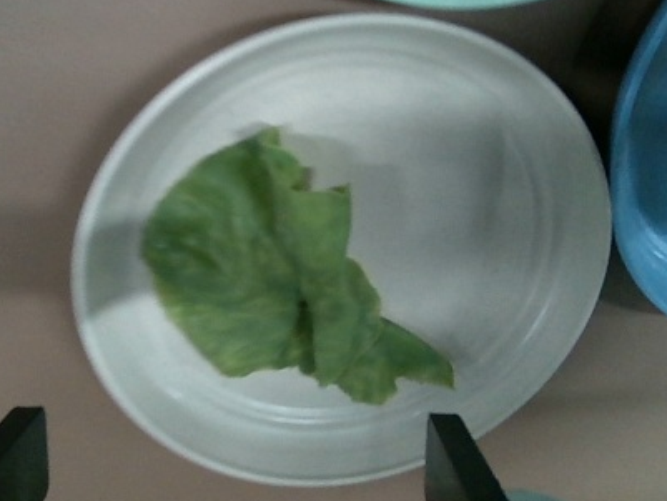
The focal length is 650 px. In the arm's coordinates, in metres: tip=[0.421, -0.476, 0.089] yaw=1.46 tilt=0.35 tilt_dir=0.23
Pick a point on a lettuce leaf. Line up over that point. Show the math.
Lettuce leaf: at (273, 278)
Spot straight below the gripper: (223, 282)
Gap right in the image ~ 0.018 m
Gap up in the image ~ 0.002 m
Image right, in the arm's axes = (cos(yaw), sin(yaw)) = (cos(1.46), sin(1.46)) = (0.111, 0.994)
Image up, in the arm's axes = (-sin(yaw), cos(yaw)) = (-0.994, 0.111)
Move = gap right * image right + gap up * image up = 0.018 * (0.111, 0.994) + 0.002 * (-0.994, 0.111) = (0.000, 0.018) m
Target = tip + move = (0.421, -0.476) + (0.000, 0.018) = (0.421, -0.458) m
Length of the move = sqrt(0.000**2 + 0.018**2) = 0.018 m
Lined up before the move (within 0.02 m)? 0.018 < 0.02, so yes
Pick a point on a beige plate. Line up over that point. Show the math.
Beige plate: at (489, 193)
Spot straight below the gripper: (223, 282)
Gap right in the image ~ 0.105 m
Gap up in the image ~ 0.024 m
Image right, in the arm's axes = (cos(yaw), sin(yaw)) = (cos(1.46), sin(1.46)) = (0.111, 0.994)
Image up, in the arm's axes = (-sin(yaw), cos(yaw)) = (-0.994, 0.111)
Move = gap right * image right + gap up * image up = 0.105 * (0.111, 0.994) + 0.024 * (-0.994, 0.111) = (-0.012, 0.107) m
Target = tip + move = (0.421, -0.476) + (-0.012, 0.107) = (0.409, -0.369) m
Length of the move = sqrt((-0.012)**2 + 0.107**2) = 0.108 m
Lined up before the move (within 0.02 m)? 0.108 >= 0.02, so no
